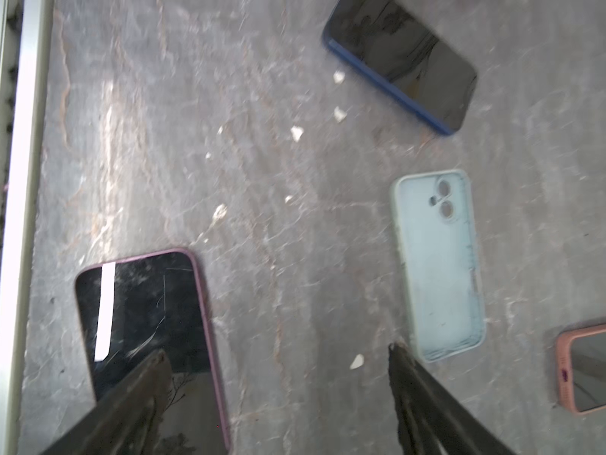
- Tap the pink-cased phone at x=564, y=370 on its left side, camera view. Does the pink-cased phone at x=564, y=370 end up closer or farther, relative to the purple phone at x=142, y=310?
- farther
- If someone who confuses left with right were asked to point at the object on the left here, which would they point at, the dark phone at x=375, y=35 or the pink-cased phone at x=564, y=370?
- the pink-cased phone
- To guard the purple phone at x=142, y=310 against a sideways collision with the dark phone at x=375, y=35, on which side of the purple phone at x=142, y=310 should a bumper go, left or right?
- right
